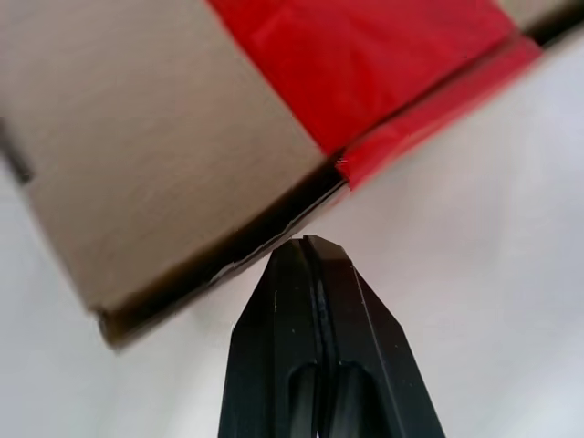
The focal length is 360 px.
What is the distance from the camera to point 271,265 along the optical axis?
76 mm

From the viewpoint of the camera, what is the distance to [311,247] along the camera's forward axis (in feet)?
0.26

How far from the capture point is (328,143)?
0.08m

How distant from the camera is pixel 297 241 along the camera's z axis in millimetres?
79

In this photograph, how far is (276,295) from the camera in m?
0.07

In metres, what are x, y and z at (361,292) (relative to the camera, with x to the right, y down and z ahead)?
(0.015, 0.014, 0.069)

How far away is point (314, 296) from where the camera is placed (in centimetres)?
6.8

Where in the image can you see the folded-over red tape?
(365, 64)

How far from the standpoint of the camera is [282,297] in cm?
6.7

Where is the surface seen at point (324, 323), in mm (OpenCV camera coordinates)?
(7, 18, 63)

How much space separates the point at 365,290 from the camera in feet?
0.23
